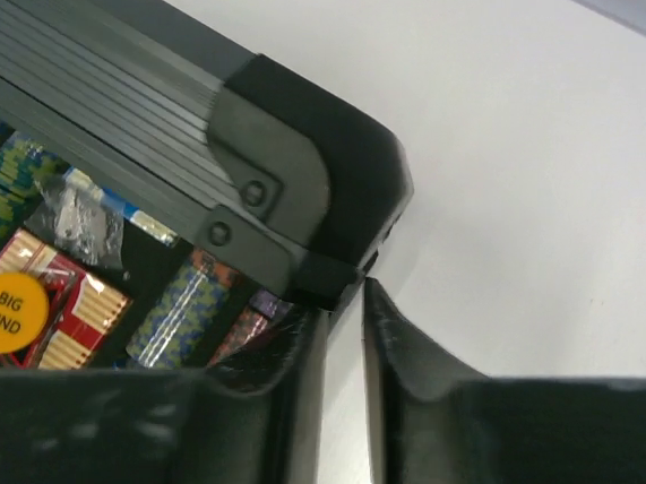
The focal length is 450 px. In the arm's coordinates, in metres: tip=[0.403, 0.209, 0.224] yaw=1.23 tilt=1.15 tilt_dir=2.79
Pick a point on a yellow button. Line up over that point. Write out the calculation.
Yellow button: at (20, 297)
Spot straight below the gripper: (345, 289)
Gap right in the image ≈ -0.197 m
Gap up in the image ≈ 0.011 m
Image right, in the arm's axes = (cos(yaw), sin(yaw)) = (cos(1.23), sin(1.23)) = (0.334, 0.942)
Image up, in the arm's axes = (-sin(yaw), cos(yaw)) = (-0.942, 0.334)
Move = gap right × image right + gap up × image up = -0.197 × (0.334, 0.942) + 0.011 × (-0.942, 0.334) = (-0.076, -0.182) m
Goal = tip + move = (0.403, 0.209) + (-0.076, -0.182) = (0.327, 0.027) m
Length of the move = √((-0.076)² + (-0.182)²) = 0.197 m
Lined up before moving (within 0.02 m)? 0.197 ≥ 0.02, so no
